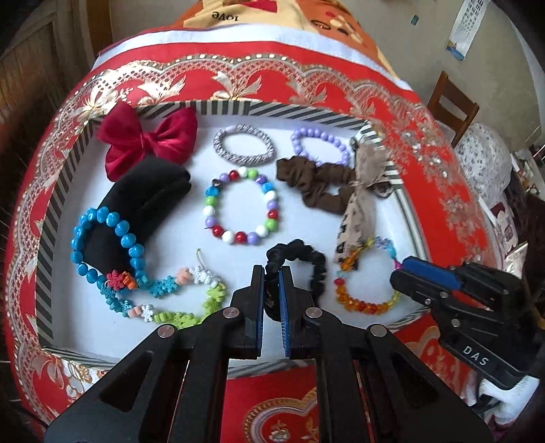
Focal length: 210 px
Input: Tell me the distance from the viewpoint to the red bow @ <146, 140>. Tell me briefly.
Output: Depth: 16.0 cm.
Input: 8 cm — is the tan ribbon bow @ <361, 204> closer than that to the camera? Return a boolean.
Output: False
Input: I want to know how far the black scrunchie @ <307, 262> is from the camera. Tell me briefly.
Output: Its depth is about 16.5 cm.
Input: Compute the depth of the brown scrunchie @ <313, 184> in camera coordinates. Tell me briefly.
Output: That's 17.6 cm.
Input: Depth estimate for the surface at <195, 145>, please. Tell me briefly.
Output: Depth: 19.2 cm.
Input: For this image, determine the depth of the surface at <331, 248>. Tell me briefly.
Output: 17.5 cm, roughly.
